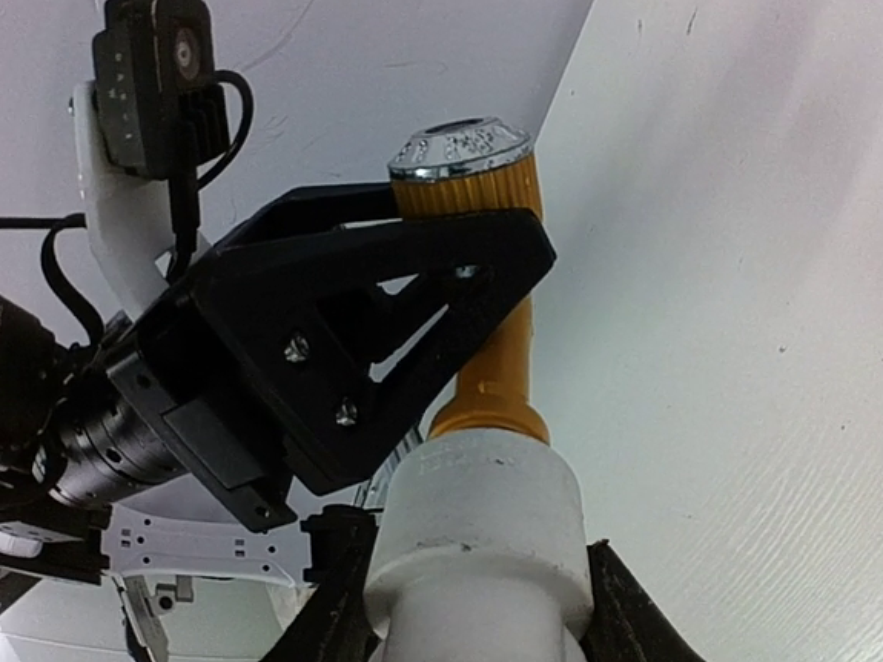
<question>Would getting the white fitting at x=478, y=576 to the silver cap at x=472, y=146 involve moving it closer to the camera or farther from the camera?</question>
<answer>Farther</answer>
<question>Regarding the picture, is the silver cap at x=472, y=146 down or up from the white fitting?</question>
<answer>Up</answer>
